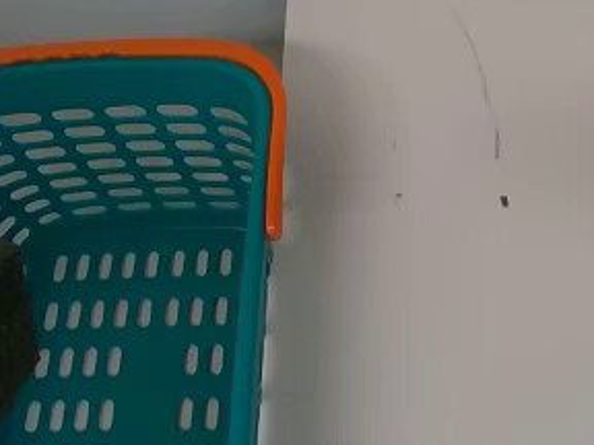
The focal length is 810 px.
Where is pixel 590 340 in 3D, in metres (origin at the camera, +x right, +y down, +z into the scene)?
(0.147, 0.060, 0.394)

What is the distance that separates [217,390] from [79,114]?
0.678ft

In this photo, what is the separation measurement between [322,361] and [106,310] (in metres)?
0.245

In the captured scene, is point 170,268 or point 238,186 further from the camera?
point 170,268

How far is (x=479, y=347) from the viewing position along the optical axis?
40.4 centimetres

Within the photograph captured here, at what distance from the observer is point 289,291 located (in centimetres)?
43.5

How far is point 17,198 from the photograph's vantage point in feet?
1.934

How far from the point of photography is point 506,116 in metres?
0.454

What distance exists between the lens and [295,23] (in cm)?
50.9

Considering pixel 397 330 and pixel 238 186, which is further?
pixel 238 186

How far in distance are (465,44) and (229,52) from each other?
144mm

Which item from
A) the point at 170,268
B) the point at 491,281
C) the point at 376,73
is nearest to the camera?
the point at 491,281

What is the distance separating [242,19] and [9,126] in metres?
0.215

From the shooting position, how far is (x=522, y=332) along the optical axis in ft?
1.321

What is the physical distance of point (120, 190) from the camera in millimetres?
592

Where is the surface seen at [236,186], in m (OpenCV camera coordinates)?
(-0.041, -0.026, 0.568)

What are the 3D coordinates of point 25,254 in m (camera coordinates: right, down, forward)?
(-0.200, 0.023, 0.622)

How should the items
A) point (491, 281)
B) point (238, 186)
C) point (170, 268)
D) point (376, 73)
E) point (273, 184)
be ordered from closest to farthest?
1. point (273, 184)
2. point (491, 281)
3. point (376, 73)
4. point (238, 186)
5. point (170, 268)

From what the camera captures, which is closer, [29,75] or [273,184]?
[273,184]

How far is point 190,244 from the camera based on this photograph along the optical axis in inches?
24.33

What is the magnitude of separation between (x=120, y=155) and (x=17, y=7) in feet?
0.650

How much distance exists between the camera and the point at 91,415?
1.894 ft

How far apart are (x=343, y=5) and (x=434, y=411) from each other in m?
0.260
